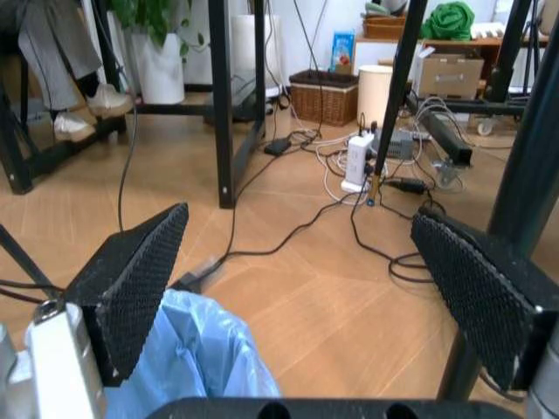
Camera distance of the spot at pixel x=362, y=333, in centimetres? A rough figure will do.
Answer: 64 cm
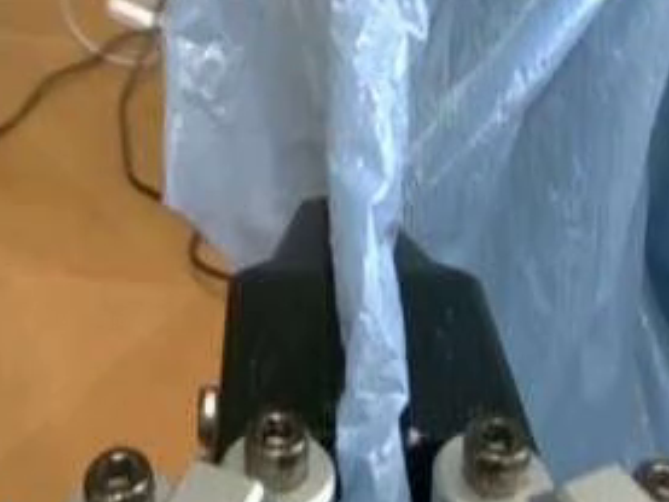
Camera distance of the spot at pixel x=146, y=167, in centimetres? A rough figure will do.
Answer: 99 cm
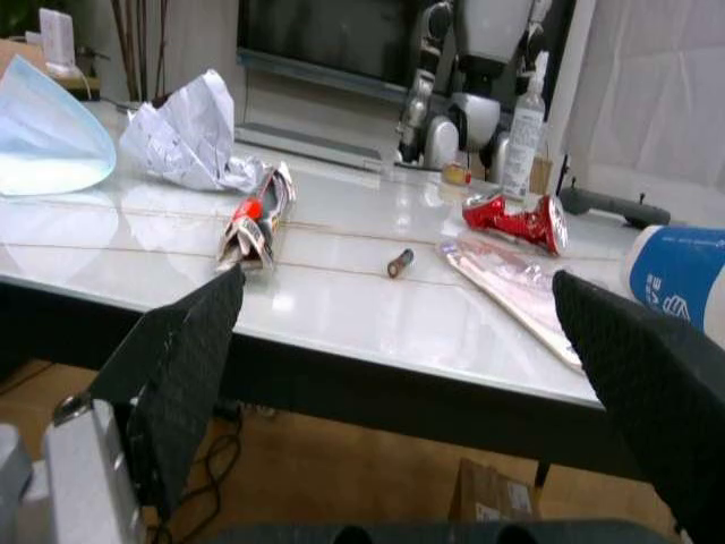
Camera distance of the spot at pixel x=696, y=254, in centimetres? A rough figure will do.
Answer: 29 cm
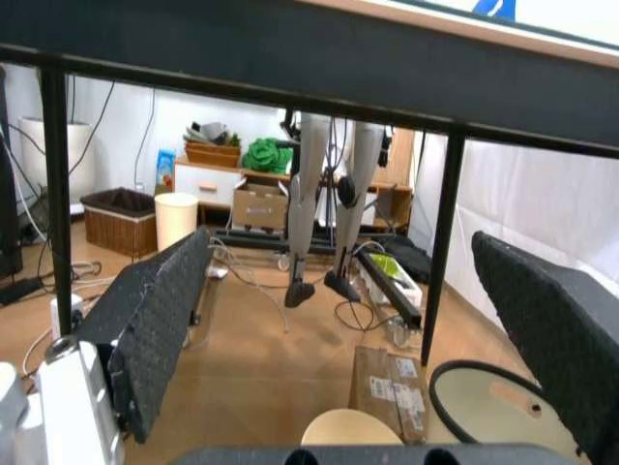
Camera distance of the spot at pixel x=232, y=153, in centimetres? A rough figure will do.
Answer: 221 cm
